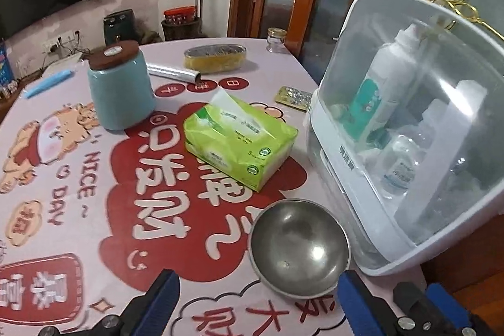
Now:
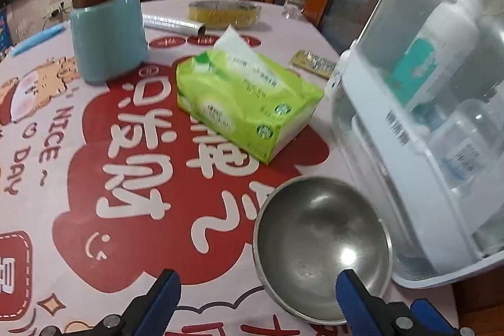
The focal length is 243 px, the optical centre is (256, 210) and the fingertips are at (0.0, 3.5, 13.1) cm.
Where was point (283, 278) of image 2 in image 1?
[273, 273]
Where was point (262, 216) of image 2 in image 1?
[253, 231]
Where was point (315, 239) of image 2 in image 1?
[294, 244]
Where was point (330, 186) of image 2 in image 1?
[302, 205]
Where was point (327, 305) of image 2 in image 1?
[306, 289]
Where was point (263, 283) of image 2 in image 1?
[259, 277]
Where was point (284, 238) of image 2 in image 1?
[270, 245]
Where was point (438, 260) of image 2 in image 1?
[386, 252]
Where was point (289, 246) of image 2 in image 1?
[275, 250]
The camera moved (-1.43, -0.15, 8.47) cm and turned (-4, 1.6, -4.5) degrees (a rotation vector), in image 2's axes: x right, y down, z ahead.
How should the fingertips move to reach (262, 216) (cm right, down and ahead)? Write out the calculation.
Match in image 1: (253, 231)
Lens distortion: small
With the camera's turn undone = (253, 231) rotated by (4, -1.6, 4.5) degrees = (245, 213)
Shift in x = 245 - 262 = -17 px
Pixels from centre = 245 - 256 = -11 px
Depth = (focal length * move right - pixels from centre * move ahead) / shift = (243 * (-1.43) - (-11) * 8.47) / (-17) = (-347.49 - (-93.17)) / (-17) = -254.32 / (-17) = 15.0 cm
Right of the camera = (x - centre x) * depth / focal length = (262 - 256) * 15.0 / 243 = 0.4 cm
Down from the camera = (y - centre y) * depth / focal length = (216 - 210) * 15.0 / 243 = 0.4 cm
From the fingertips = (right, down, depth) - fingertips = (0.4, 0.4, 15.0) - (0.0, 3.5, 13.1) = (0.4, -3.1, 1.9) cm
Is that point where the fingertips would close? no
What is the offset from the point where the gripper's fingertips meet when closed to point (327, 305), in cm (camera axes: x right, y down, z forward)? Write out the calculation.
Match in image 1: (306, 289)
Lens distortion: too large to triangulate
Estimated depth: about 15.5 cm
Right of the camera: about 5.0 cm
Down from the camera: about 6.7 cm
From the fingertips = (right, down, depth) - fingertips = (5.0, 6.7, 15.5) - (0.0, 3.5, 13.1) = (5.0, 3.2, 2.4) cm
Is that point where the fingertips would close? no
